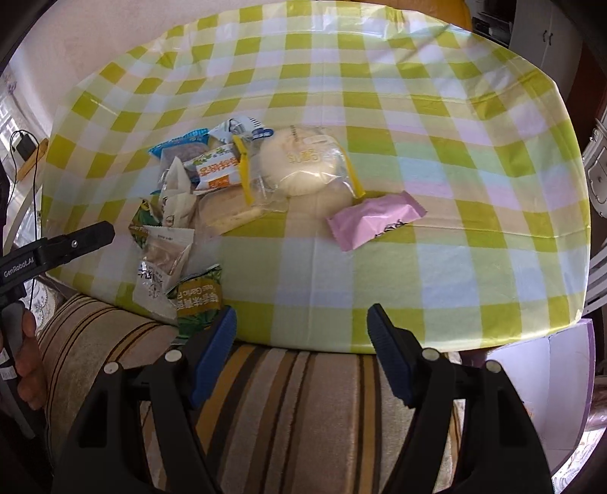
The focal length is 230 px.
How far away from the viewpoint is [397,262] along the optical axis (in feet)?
0.58

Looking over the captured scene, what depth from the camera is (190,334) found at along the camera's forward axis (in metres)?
0.15

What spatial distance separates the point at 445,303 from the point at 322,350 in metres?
0.10

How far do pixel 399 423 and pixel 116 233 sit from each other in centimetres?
33.1

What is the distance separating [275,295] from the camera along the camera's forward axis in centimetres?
17.4

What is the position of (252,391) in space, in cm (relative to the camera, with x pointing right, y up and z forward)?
(-2.9, -8.2, 11.6)

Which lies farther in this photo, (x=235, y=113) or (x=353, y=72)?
(x=353, y=72)

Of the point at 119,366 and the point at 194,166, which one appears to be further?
the point at 194,166

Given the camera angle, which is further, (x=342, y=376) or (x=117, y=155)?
(x=117, y=155)

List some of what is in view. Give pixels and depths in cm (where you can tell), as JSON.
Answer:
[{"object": "green garlic packet", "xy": [197, 300], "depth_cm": 15.5}, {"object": "pink packet", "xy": [376, 224], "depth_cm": 17.6}, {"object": "striped cushion", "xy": [304, 399], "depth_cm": 11.3}, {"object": "orange-and-white packet", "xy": [220, 171], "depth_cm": 19.4}, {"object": "purple box", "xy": [562, 380]}]

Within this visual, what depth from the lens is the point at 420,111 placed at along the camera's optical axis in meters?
0.27

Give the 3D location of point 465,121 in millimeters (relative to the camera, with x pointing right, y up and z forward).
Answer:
(252, 199, 255)

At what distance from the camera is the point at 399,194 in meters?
0.19

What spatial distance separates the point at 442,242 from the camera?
0.18 metres

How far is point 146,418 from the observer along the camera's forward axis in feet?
0.29

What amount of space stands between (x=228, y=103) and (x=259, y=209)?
0.878ft

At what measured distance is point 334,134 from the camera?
257mm

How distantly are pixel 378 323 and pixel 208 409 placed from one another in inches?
4.11
